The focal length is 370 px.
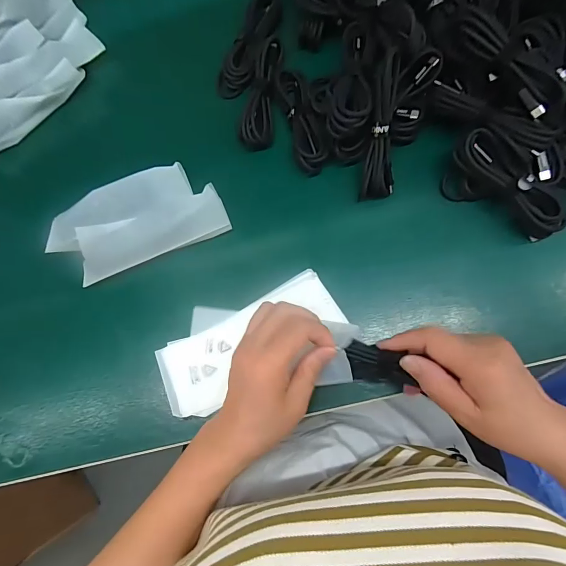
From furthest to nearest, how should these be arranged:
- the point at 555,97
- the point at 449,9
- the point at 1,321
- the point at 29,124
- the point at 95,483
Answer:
1. the point at 95,483
2. the point at 1,321
3. the point at 29,124
4. the point at 449,9
5. the point at 555,97

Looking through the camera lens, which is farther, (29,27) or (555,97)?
(29,27)

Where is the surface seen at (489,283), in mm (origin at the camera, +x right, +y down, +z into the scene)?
(183, 3, 354)

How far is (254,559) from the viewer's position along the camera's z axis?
17.7 cm

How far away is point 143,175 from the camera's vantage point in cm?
37.1

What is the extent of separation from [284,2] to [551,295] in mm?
399

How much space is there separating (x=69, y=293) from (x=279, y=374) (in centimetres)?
42.4

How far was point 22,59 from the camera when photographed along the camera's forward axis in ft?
1.307

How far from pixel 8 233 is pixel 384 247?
0.480 m

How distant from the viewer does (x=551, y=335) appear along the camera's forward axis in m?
0.343

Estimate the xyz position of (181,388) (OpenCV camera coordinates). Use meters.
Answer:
(-0.100, 0.103, 0.342)

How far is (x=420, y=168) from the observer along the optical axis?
38.2 cm

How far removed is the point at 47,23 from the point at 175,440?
1.540 ft

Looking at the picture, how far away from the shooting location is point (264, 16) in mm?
411

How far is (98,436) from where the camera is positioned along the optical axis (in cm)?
33.9

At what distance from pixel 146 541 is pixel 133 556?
15 millimetres

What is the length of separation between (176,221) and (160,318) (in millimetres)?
303

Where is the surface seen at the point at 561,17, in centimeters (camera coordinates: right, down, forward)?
(22.4, -21.4, 34.6)

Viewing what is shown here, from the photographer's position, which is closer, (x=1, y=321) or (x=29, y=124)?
(x=29, y=124)

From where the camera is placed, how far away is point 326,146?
37.0 cm

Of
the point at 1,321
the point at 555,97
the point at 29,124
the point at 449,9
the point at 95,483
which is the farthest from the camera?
the point at 95,483

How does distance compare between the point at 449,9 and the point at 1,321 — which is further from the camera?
the point at 1,321

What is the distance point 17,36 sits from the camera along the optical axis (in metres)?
0.392
